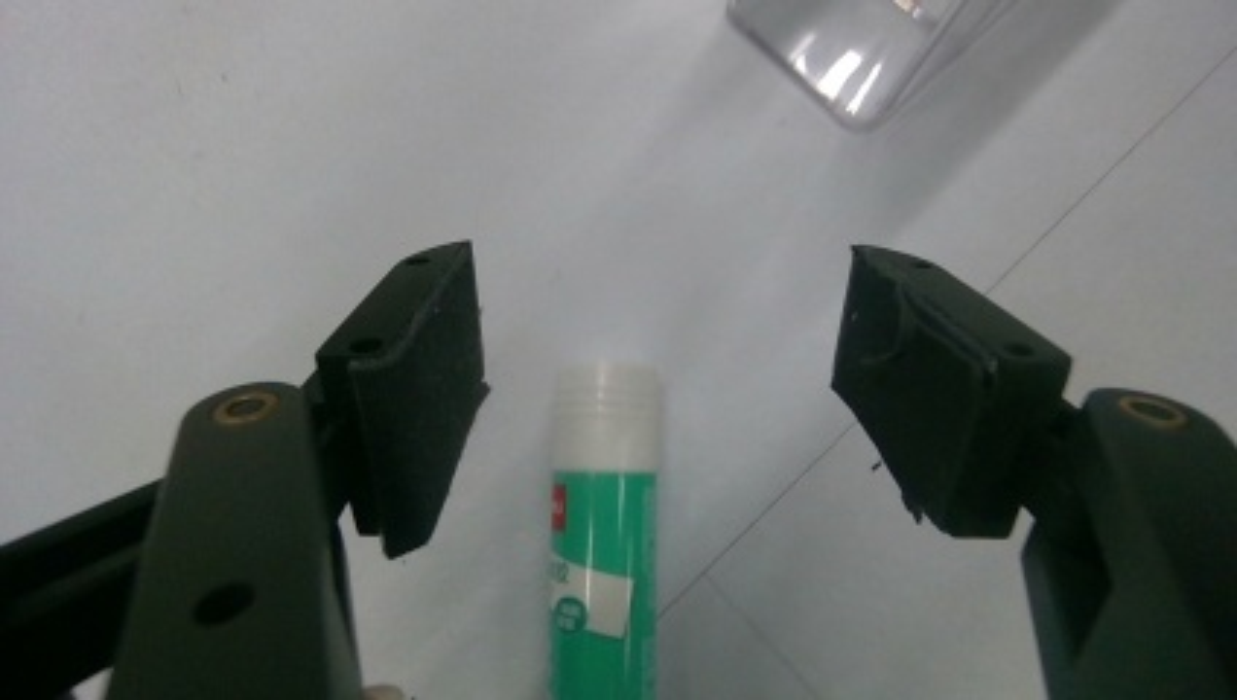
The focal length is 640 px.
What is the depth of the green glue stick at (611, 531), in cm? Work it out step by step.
Real span: about 2.3 cm
Opposite edges: (553, 530), (655, 532)
Apparent span = sqrt((655 - 553)^2 + (532 - 530)^2) = 102 px
Distance = focal length * real span / apparent span = 640 * 2.3 / 102 = 14.4 cm
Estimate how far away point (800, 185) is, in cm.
17.7
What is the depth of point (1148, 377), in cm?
16.3
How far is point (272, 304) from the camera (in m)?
0.18
